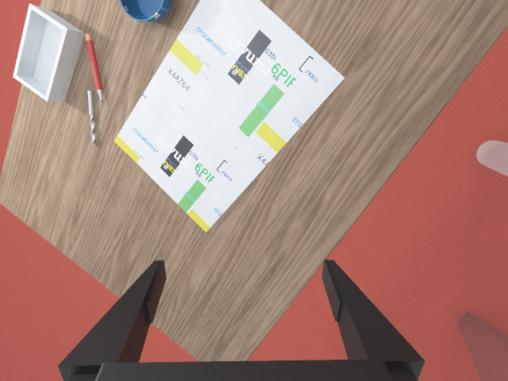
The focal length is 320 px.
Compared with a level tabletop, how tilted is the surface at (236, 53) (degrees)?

approx. 0 degrees

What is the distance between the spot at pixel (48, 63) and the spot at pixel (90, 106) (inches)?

approx. 4 inches

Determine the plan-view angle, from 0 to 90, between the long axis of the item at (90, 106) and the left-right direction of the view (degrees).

approx. 86 degrees

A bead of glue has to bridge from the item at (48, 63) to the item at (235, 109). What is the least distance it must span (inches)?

approx. 4 inches

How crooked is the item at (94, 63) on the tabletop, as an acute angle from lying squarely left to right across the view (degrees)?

approx. 83 degrees

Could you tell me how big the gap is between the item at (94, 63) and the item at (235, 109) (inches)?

approx. 2 inches

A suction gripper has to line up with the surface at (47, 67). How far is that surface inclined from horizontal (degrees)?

approx. 0 degrees

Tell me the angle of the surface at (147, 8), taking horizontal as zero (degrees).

approx. 0 degrees

